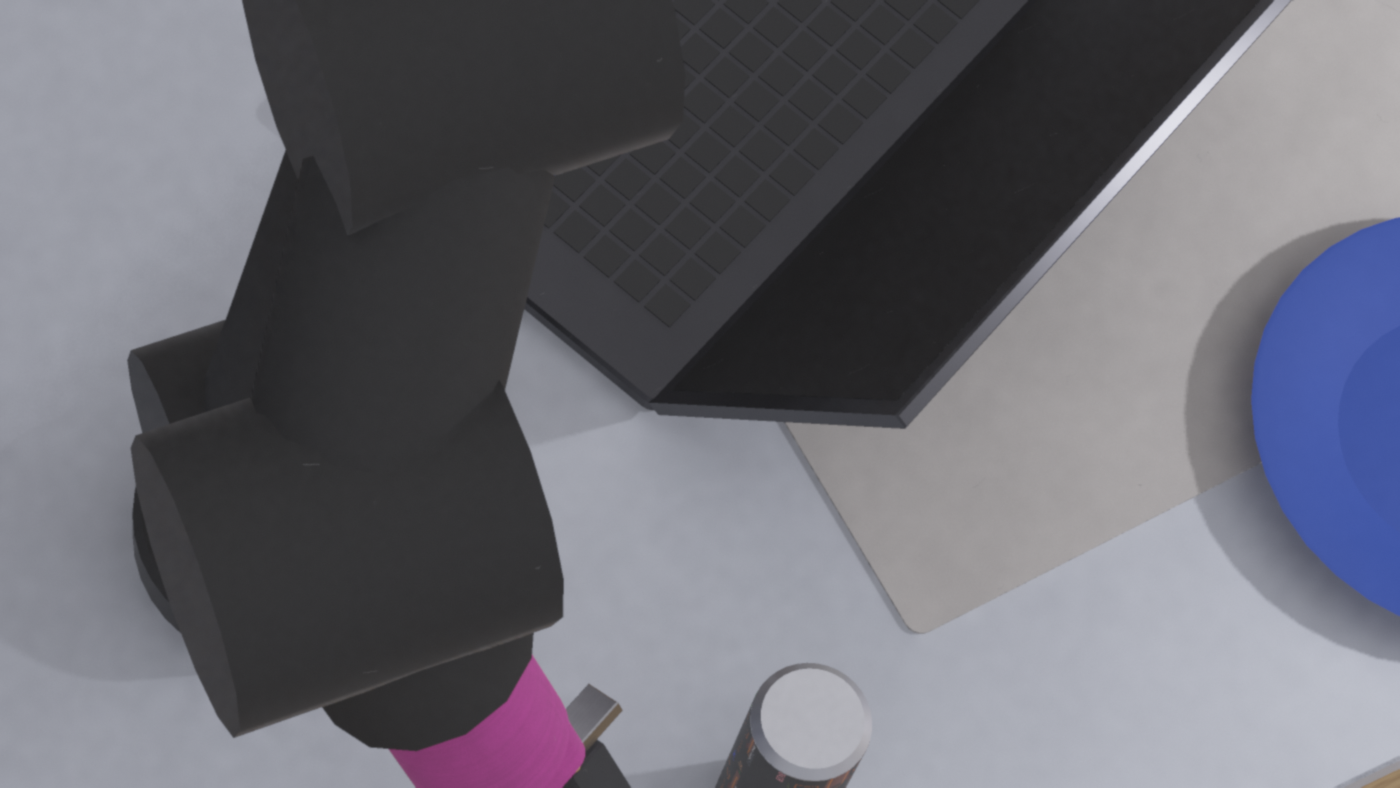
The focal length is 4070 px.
- nearest to cam (point (978, 338)|point (1339, 115)): point (978, 338)
- point (723, 67) camera depth: 1.99 metres
- Euclidean distance point (268, 114) to point (978, 338): 0.40 metres
- point (1339, 115) to point (619, 234) dist: 0.38 metres
- point (268, 114) z-depth: 1.97 metres
- point (555, 221) range from camera: 1.95 metres
- camera-to-point (619, 234) distance: 1.95 metres
- point (868, 278) observed depth: 1.88 metres
